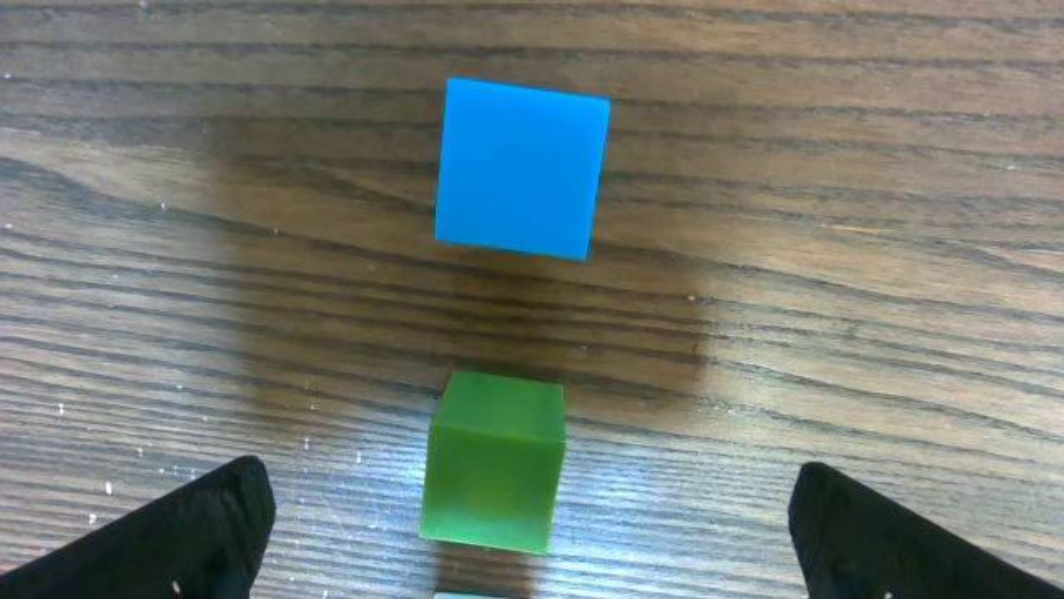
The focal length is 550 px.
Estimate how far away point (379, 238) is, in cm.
11.7
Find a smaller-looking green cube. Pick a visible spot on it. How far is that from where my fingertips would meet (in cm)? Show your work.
Where the fingertips would meet: pixel (531, 472), depth ≈ 9.9 cm
Smaller-looking green cube: pixel (496, 433), depth ≈ 10.1 cm
Forward = object depth - fingertip depth = 10.1 - 9.9 = 0.2 cm
Right of the fingertips ≈ -0.6 cm
Down from the fingertips ≈ -0.7 cm
Straight-line distance = √(forward² + right² + down²) = √(0.2² + (-0.6)² + (-0.7)²) = 0.9 cm
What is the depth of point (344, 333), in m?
0.123
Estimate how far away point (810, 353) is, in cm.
12.2
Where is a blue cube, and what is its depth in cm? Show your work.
Location: (522, 133)
Edges: (508, 248), (530, 88)
Span in pixels = √((530 - 508)² + (248 - 88)²) = 162 px
True span ≈ 2.5 cm
Distance = focal length × true span / span in pixels = 550 × 2.5 / 162 = 8.5 cm
